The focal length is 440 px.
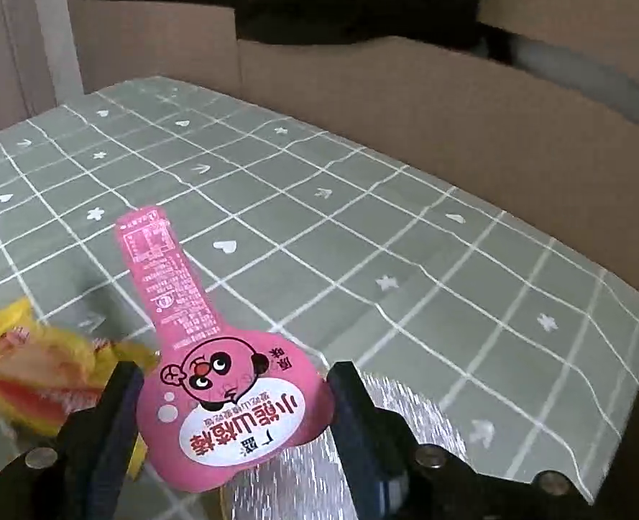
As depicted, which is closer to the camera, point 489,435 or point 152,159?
point 489,435

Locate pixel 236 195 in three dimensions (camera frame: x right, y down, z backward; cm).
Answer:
(-6.3, -5.0, -33.3)

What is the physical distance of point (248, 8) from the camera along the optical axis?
0.411m

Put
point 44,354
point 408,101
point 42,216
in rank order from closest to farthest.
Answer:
point 44,354, point 42,216, point 408,101

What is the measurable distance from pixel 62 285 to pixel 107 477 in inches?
8.17

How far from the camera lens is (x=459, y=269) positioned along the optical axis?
0.288 m

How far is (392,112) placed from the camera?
381mm

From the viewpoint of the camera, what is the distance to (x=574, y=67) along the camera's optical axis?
26.1 cm

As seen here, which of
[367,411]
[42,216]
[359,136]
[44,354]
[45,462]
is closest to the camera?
[45,462]

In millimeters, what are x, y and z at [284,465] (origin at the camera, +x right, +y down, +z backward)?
(-12, 88, -176)

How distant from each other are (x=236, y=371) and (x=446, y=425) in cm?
13.0

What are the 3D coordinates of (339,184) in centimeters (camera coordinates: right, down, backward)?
(1.7, -6.1, -35.6)

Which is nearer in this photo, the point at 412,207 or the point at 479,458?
the point at 479,458

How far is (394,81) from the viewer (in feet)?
1.192

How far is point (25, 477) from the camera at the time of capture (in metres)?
0.059

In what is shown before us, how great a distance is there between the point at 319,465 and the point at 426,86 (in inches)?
11.86

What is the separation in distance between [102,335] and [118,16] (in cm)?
59.7

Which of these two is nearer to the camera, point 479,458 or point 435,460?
point 435,460

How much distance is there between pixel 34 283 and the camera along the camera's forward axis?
0.239 metres

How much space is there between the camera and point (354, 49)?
14.54 inches

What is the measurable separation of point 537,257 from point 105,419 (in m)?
0.308

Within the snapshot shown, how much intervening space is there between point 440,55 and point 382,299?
206 millimetres

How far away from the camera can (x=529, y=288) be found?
280 millimetres
